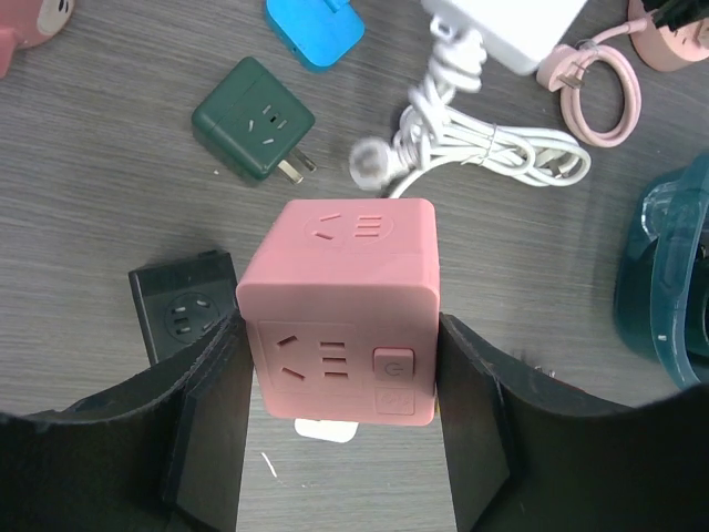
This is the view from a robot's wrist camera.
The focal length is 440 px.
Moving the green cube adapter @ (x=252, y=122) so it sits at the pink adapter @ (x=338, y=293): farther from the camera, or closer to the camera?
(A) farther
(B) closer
B
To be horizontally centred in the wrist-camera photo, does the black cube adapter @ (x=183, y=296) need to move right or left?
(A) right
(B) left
A
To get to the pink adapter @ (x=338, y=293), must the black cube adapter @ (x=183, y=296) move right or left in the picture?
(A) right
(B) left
A
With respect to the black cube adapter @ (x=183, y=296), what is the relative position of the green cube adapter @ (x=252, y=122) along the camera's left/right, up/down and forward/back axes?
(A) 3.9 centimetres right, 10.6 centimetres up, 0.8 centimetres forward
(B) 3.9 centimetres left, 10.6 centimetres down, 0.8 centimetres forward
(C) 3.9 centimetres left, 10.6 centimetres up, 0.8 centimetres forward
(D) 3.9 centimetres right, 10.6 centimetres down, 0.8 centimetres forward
A
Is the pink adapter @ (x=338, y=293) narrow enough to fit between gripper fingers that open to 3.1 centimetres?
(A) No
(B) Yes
A
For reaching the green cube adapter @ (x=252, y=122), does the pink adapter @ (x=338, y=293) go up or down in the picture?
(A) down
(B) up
B
